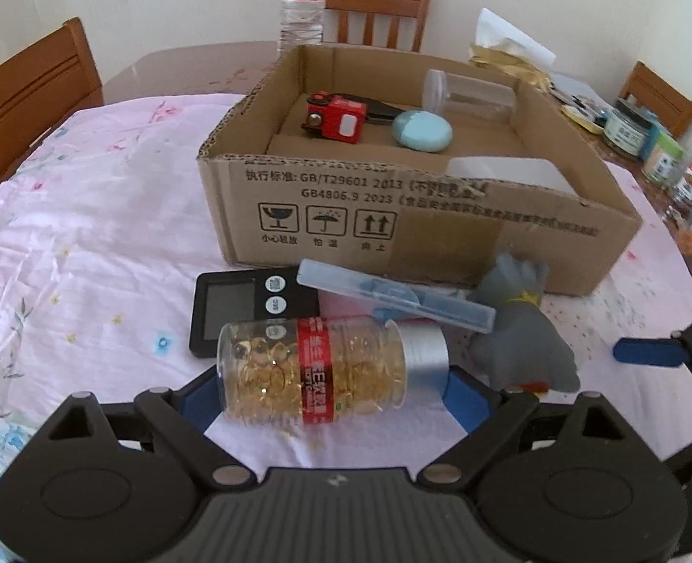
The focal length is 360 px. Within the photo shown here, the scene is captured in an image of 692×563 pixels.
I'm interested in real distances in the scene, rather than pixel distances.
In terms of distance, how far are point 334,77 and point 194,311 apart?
284mm

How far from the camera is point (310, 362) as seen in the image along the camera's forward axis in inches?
5.03

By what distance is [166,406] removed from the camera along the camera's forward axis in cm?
8.3

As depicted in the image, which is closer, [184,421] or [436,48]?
[184,421]

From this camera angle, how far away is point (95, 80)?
42.0cm

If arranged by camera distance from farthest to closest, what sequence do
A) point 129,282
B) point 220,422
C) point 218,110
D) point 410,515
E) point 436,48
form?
point 436,48
point 218,110
point 129,282
point 220,422
point 410,515

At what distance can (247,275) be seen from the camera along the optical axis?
0.637ft

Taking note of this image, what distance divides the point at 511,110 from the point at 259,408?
34.7 centimetres

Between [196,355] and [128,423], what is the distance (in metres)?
0.089

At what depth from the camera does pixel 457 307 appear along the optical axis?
0.143 metres

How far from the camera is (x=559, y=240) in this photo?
172mm

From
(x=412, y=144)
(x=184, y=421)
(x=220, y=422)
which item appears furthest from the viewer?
(x=412, y=144)

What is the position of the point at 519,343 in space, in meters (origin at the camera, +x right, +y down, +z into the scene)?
(0.078, 0.028, 0.146)

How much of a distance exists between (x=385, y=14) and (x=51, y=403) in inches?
49.27

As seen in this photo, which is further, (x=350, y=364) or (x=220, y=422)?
(x=220, y=422)

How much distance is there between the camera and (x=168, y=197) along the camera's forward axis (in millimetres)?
240

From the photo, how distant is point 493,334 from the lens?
0.484 feet

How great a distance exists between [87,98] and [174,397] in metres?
0.551

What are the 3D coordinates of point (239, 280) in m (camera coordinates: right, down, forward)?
(-0.058, -0.001, 0.192)

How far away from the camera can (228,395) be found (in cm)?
12.0

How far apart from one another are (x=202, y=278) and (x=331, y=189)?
0.294ft

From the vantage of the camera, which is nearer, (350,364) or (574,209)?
(350,364)

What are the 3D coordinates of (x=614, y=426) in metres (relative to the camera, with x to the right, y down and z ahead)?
(0.068, 0.036, 0.065)
